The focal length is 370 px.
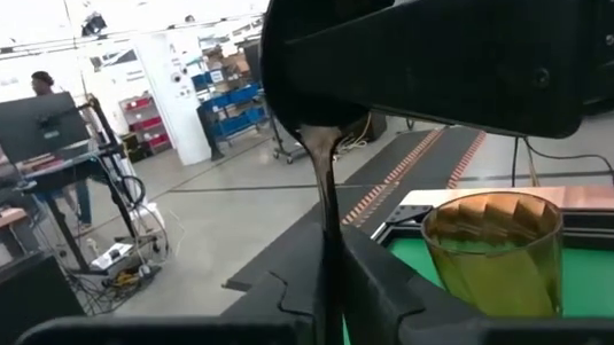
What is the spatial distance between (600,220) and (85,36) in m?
5.519

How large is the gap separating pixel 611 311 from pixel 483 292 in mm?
204

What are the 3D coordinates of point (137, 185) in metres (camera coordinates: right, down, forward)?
(-1.392, 0.103, 2.996)

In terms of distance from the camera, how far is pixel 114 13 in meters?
4.766

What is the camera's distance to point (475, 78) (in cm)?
11.0

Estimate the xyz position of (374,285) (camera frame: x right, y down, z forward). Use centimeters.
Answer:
(1.2, 2.1, 6.9)

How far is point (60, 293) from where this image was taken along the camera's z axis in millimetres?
2093

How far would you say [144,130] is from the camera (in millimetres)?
5430

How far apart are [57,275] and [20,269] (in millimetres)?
187

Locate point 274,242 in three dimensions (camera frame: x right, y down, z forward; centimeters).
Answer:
(-23.4, 50.5, 267.5)

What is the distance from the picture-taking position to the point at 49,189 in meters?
2.589

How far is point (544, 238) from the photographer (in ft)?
0.745

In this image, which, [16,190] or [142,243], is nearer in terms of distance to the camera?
[16,190]

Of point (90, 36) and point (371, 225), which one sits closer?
point (371, 225)

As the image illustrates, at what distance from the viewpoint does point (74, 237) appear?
2.744m

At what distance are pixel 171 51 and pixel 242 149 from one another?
1788 millimetres

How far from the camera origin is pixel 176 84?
17.338 feet

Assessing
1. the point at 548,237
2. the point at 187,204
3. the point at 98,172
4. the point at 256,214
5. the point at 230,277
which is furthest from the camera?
the point at 187,204

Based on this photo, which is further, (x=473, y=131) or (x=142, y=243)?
(x=473, y=131)

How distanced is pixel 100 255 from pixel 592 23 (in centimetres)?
342.3

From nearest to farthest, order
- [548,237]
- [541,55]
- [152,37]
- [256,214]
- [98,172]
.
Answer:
[541,55] < [548,237] < [98,172] < [256,214] < [152,37]

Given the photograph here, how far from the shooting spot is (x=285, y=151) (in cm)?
466.4

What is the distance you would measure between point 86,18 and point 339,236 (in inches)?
222.48
